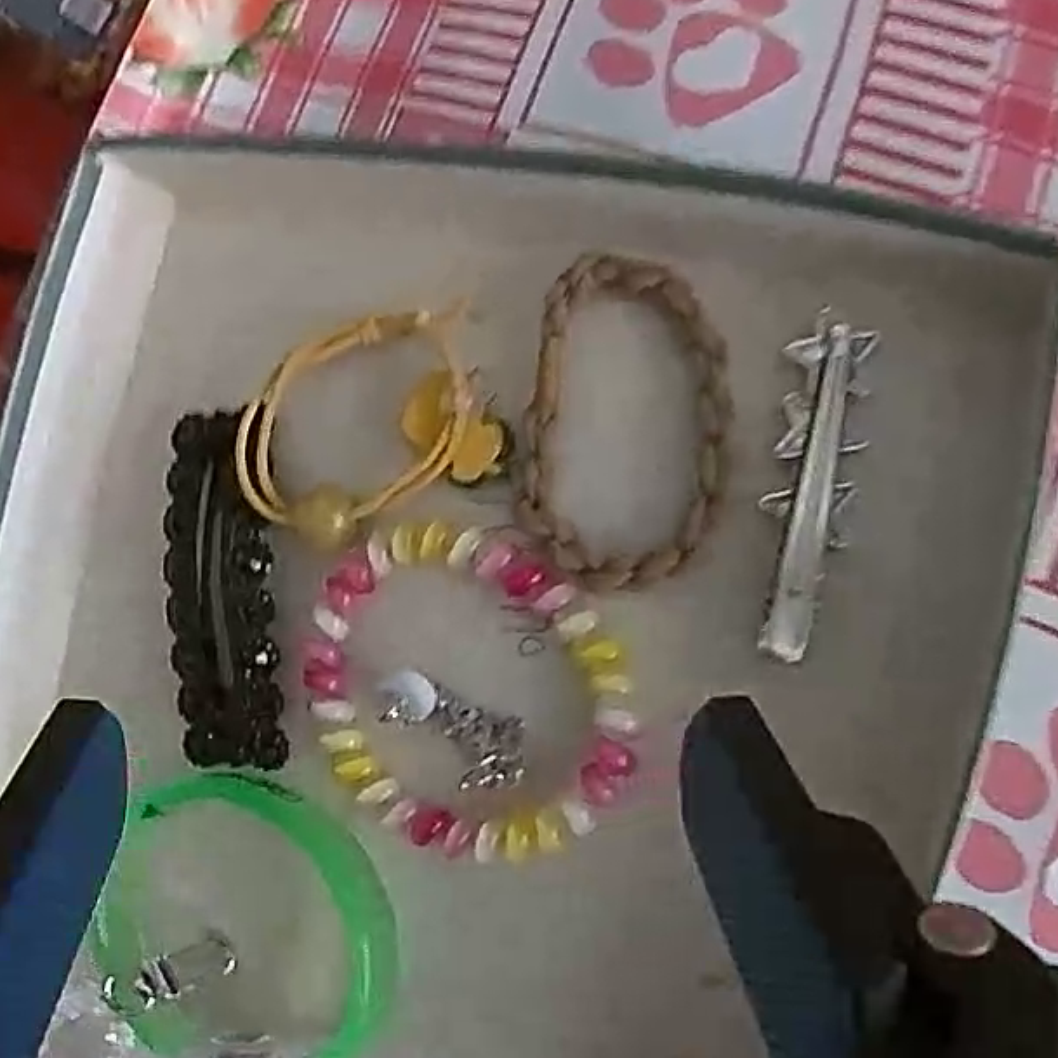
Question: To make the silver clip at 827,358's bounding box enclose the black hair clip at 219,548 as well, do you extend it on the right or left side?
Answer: left

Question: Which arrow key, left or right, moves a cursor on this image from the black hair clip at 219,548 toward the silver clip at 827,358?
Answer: right

